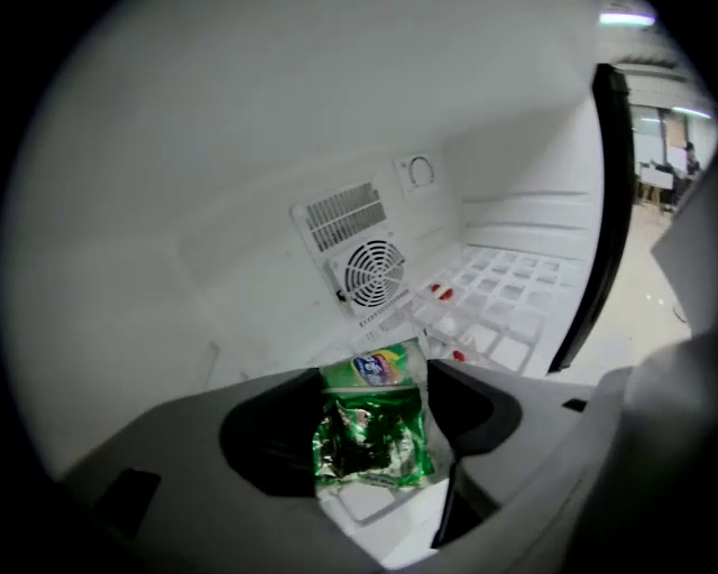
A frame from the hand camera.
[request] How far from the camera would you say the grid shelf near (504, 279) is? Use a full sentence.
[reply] From where the picture was taken, the grid shelf near (504, 279) is about 0.223 meters away.
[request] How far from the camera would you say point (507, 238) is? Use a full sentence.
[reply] From where the picture was taken, point (507, 238) is about 0.191 meters away.
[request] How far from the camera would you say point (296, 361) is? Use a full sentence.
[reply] From where the picture was taken, point (296, 361) is about 0.164 meters away.
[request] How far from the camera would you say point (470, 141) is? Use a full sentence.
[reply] From where the picture was taken, point (470, 141) is about 0.156 meters away.
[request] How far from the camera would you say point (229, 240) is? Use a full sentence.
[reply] From where the picture was taken, point (229, 240) is about 0.112 meters away.
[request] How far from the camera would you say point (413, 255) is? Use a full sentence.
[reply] From where the picture was taken, point (413, 255) is about 0.214 meters away.
